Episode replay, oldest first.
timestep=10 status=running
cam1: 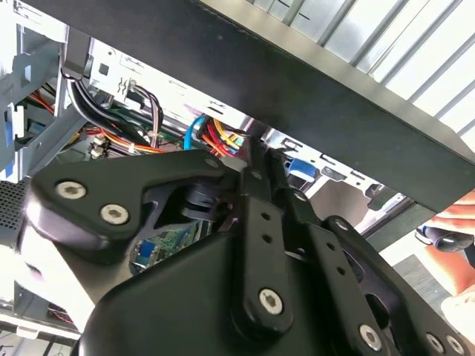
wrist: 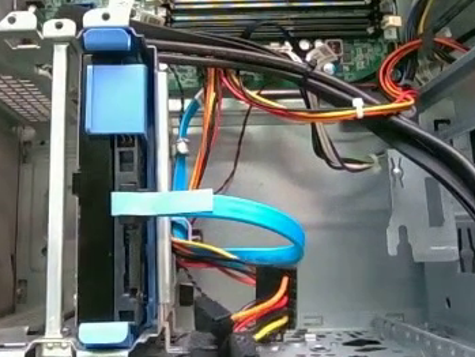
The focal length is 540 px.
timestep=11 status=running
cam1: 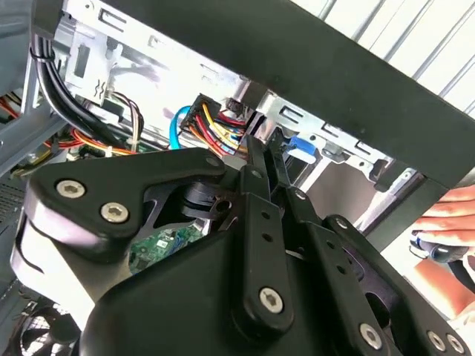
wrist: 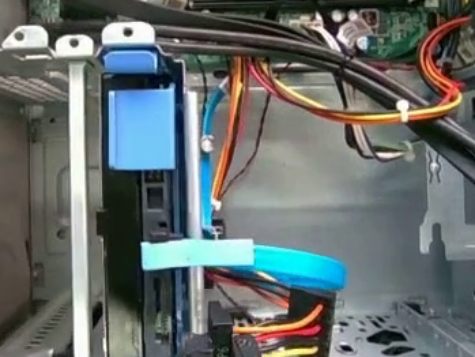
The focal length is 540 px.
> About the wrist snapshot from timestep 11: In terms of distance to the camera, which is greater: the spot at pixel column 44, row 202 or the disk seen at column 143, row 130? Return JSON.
{"estimate": "spot at pixel column 44, row 202"}
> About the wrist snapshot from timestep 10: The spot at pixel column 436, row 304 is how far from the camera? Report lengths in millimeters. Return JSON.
{"estimate_mm": 328}
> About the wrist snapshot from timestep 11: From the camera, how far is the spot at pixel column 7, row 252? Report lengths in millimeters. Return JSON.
{"estimate_mm": 274}
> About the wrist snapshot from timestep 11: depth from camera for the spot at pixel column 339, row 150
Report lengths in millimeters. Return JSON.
{"estimate_mm": 341}
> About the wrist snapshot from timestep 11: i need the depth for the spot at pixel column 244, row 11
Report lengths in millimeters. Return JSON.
{"estimate_mm": 315}
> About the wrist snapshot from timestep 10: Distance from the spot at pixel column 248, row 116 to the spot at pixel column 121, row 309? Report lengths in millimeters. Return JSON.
{"estimate_mm": 197}
